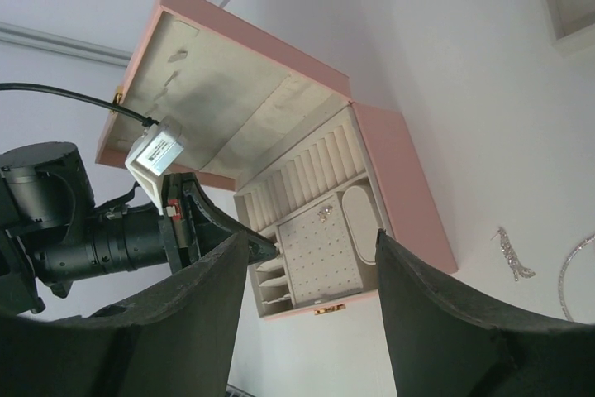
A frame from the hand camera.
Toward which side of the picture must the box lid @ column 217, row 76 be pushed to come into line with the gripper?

right

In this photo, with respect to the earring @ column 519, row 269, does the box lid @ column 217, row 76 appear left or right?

left

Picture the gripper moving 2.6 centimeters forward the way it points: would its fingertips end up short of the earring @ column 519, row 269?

yes

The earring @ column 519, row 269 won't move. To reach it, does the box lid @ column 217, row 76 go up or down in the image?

down

